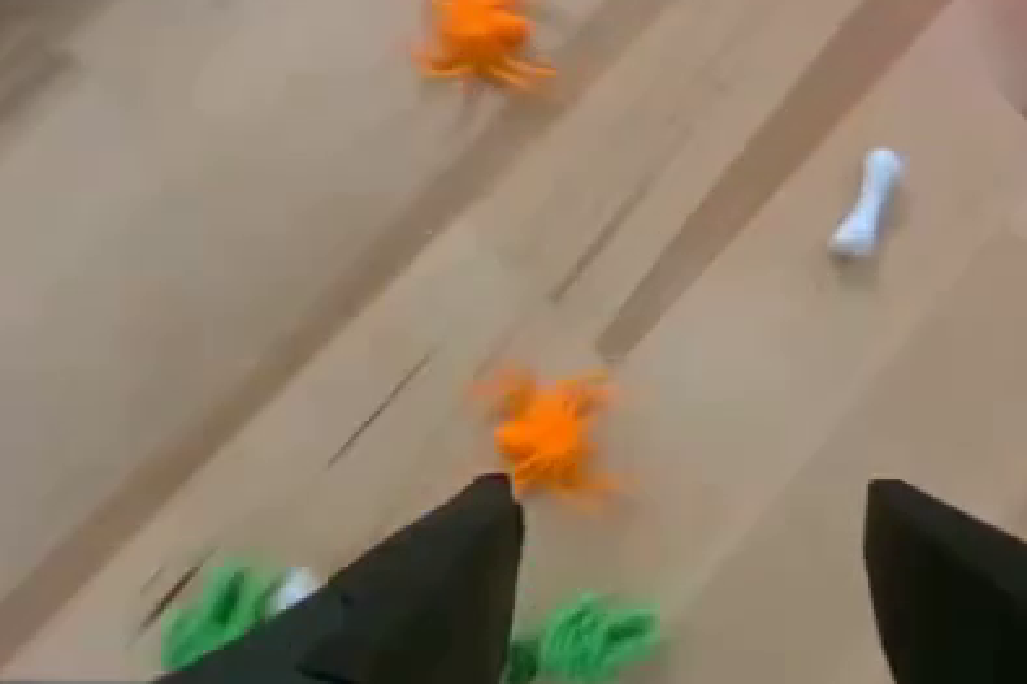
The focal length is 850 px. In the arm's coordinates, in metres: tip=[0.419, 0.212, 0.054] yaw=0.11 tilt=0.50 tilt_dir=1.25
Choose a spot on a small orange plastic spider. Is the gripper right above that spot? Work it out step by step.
Small orange plastic spider: pixel (549, 433)
Where the gripper would land: (609, 503)
Gap right in the image ≈ -0.013 m
Gap up in the image ≈ 0.013 m
Image right, in the arm's axes = (cos(yaw), sin(yaw)) = (cos(0.11), sin(0.11)) = (0.994, 0.110)
Image up, in the arm's axes = (-sin(yaw), cos(yaw)) = (-0.110, 0.994)
Move = gap right × image right + gap up × image up = -0.013 × (0.994, 0.110) + 0.013 × (-0.110, 0.994) = (-0.014, 0.011) m
New position = tip + move = (0.419, 0.212) + (-0.014, 0.011) = (0.405, 0.223) m
Length of the move = √((-0.014)² + 0.011²) = 0.018 m
Lined up (within 0.02 m)? 0.018 < 0.02, so yes
